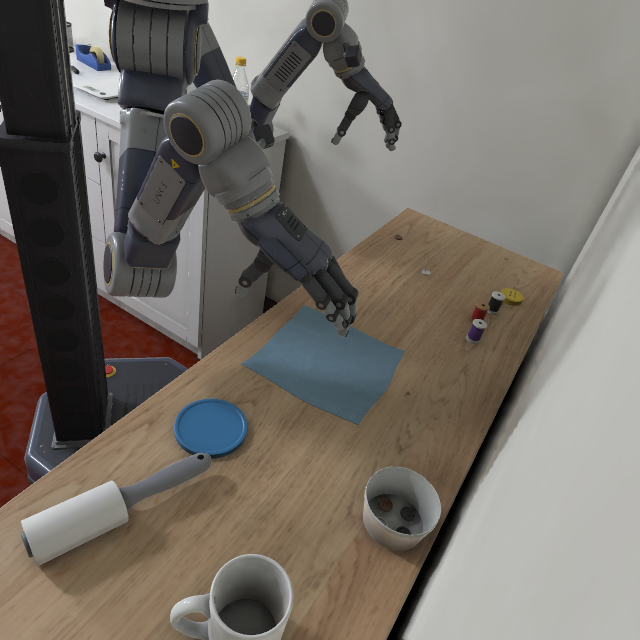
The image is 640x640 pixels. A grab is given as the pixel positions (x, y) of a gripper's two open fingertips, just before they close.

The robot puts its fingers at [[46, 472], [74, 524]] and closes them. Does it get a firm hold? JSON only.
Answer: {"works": false, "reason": "finger_hits_object"}

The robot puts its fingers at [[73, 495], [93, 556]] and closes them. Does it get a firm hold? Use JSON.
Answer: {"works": true}

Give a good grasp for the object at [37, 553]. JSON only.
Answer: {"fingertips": [[62, 499], [87, 558]]}

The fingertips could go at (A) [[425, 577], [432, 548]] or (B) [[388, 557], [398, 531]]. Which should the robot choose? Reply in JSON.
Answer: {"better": "B", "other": "finger_hits_object"}

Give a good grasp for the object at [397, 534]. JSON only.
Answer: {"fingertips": [[357, 511], [418, 556]]}

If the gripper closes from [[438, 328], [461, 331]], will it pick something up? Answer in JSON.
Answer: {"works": false, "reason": "misses"}

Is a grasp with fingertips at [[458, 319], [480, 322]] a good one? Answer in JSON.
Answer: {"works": false, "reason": "misses"}

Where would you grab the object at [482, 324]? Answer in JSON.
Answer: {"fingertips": [[463, 333], [486, 336]]}

